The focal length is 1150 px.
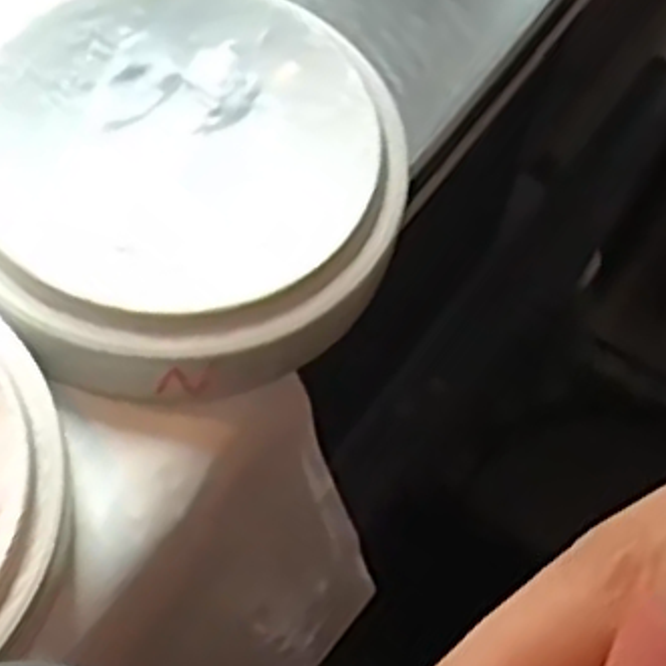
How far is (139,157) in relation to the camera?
0.754ft

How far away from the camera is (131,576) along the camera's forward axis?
0.656 feet

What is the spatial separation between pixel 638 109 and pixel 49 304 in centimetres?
81.2

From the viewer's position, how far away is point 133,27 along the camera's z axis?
0.785ft

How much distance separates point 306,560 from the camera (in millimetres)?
251

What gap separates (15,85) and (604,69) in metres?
0.765

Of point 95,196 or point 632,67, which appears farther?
point 632,67

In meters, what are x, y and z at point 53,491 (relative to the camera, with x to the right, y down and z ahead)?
(-0.046, 0.026, 0.183)

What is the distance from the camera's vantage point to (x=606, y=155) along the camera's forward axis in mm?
975

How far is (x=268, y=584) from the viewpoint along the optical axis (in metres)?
0.242

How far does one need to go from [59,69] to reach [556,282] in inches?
33.62

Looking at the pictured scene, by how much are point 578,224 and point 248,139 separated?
81.7 cm

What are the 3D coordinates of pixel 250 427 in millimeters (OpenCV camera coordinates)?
(-16, 18, 219)

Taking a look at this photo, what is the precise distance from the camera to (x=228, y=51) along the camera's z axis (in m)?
0.241

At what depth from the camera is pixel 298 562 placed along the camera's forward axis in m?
0.249

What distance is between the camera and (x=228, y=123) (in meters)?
0.235

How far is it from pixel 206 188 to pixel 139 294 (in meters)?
0.032

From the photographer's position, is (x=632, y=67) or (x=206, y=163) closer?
(x=206, y=163)

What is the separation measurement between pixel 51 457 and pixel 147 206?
0.058 metres

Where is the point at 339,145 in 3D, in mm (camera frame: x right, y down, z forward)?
(0, -36, 228)
